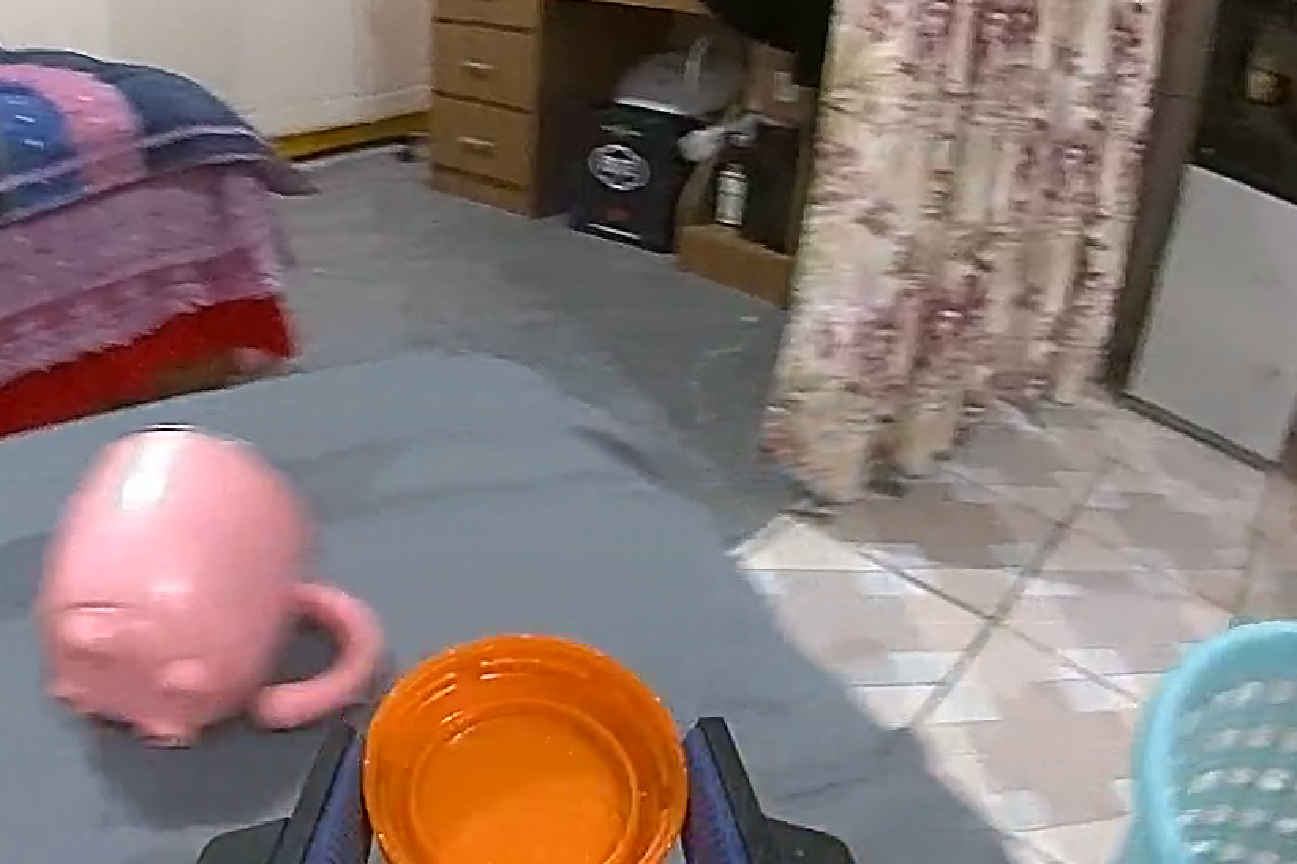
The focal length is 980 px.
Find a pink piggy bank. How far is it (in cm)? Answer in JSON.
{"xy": [174, 594], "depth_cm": 25.6}
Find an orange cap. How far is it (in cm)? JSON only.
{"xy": [525, 773], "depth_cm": 11.6}
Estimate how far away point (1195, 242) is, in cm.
142.6
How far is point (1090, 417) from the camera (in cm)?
158.6
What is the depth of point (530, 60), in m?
2.129
